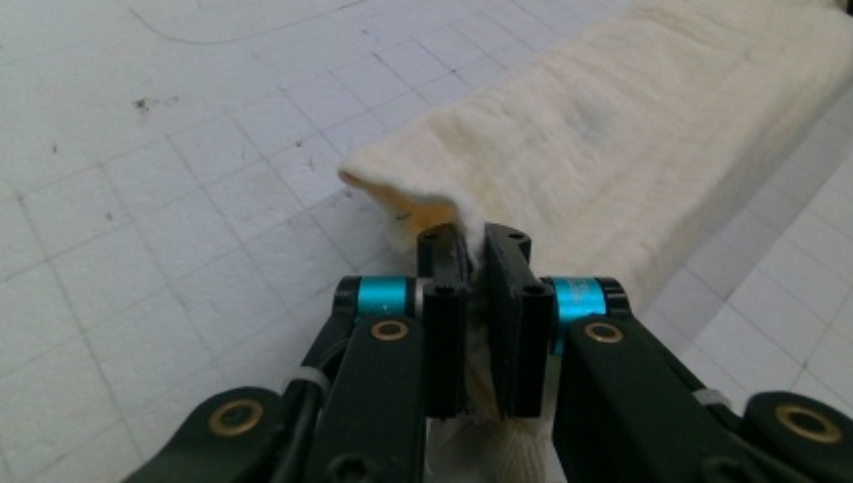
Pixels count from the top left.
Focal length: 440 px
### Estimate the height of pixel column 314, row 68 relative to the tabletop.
It's 0 mm up.

